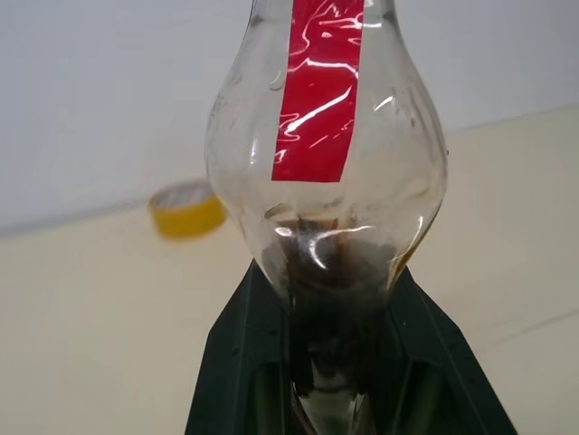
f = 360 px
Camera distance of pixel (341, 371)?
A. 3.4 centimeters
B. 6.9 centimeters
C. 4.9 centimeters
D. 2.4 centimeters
B. 6.9 centimeters
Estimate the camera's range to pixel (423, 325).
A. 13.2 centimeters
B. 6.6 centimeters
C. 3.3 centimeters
B. 6.6 centimeters
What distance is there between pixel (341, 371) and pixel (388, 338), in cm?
1.1 centimeters.
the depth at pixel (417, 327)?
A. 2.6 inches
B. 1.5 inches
A. 2.6 inches
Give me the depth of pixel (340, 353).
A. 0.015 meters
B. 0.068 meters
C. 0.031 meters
B. 0.068 meters
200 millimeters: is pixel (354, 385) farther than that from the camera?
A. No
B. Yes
A. No
